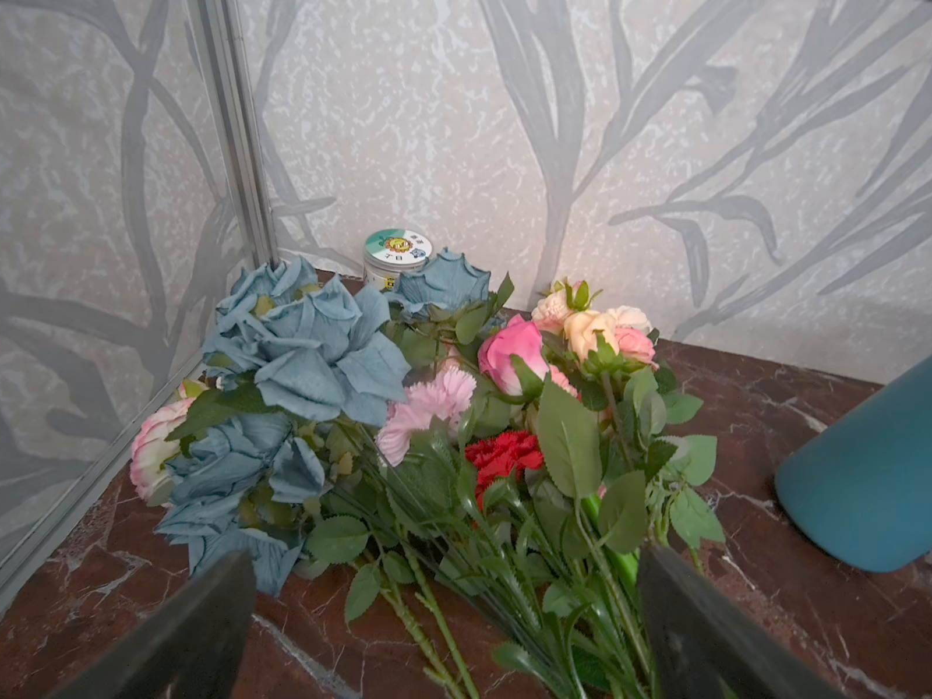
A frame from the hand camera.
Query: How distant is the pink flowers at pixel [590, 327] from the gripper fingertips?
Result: 28.7 cm
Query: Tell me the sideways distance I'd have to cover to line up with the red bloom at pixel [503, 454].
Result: right 3.7 cm
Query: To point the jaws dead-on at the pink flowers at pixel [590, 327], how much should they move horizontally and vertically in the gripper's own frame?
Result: right 12.7 cm, down 5.3 cm
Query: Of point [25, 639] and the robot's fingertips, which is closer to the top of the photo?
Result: the robot's fingertips
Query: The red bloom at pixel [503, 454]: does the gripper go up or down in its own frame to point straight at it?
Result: down
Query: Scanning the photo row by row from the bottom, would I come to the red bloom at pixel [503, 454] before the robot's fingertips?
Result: no
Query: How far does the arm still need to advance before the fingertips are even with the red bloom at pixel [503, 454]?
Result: 13.4 cm
